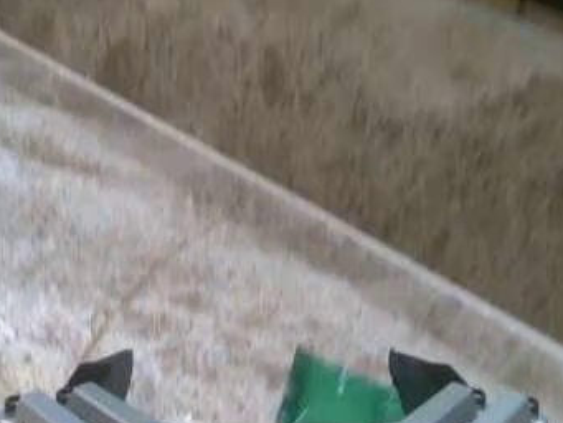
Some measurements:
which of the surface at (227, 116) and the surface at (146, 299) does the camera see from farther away Checking the surface at (227, 116) against the surface at (146, 299), the farther from the camera turns out to be the surface at (227, 116).
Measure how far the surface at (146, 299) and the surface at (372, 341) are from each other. A string stretched from the surface at (146, 299) to the surface at (372, 341) would measure 118 mm.
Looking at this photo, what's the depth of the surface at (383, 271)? The surface at (383, 271) is at a depth of 332 mm.
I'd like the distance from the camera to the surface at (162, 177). The surface at (162, 177) lies at roughly 348 mm from the camera.
